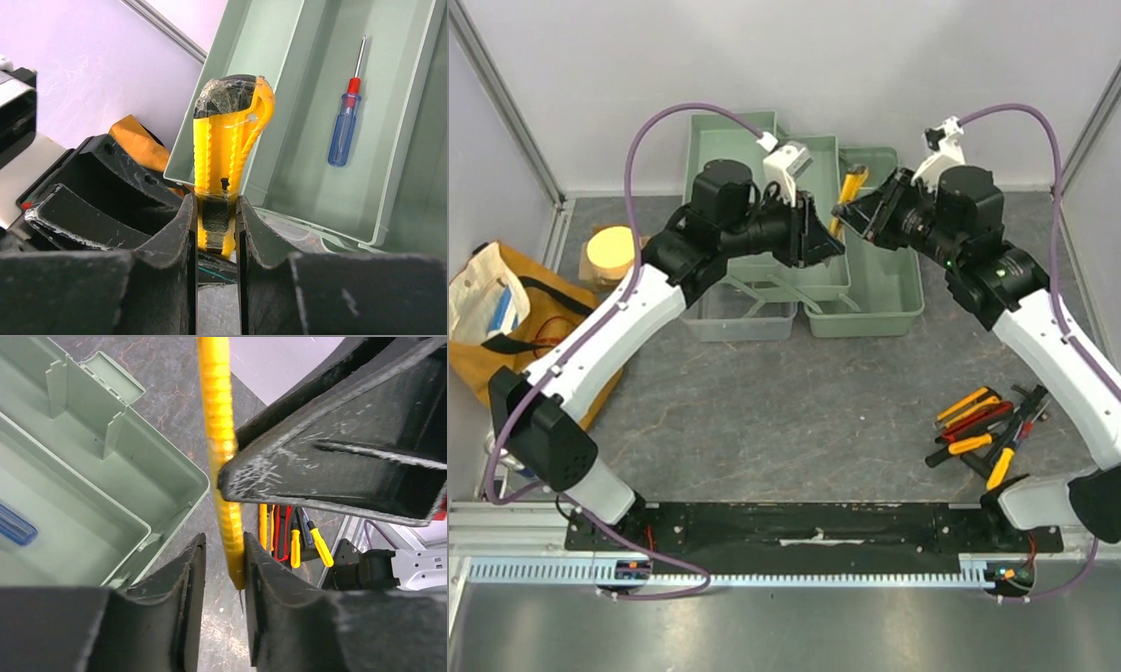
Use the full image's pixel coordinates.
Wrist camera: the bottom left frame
<question>Let me know the depth of the knife seen at (218, 442). Report lengths in millimeters. Return JSON.</question>
<answer>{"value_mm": 93}</answer>
<question>The spot at (216, 365) further away than the spot at (297, 654)? Return JSON.</question>
<answer>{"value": true}</answer>
<question>Find the distance between the spot at (157, 550) and the camera. Report lengths in millimeters. Return JSON.</question>
<answer>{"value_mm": 339}</answer>
<question>What distance separates the spot at (42, 570) from the knife seen at (218, 442) (millimeters)? Return JSON.</question>
<answer>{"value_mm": 260}</answer>
<question>What is the distance between the spot at (216, 365) and the spot at (157, 550), measured point to point (millimeters)? Return JSON.</question>
<answer>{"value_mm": 287}</answer>
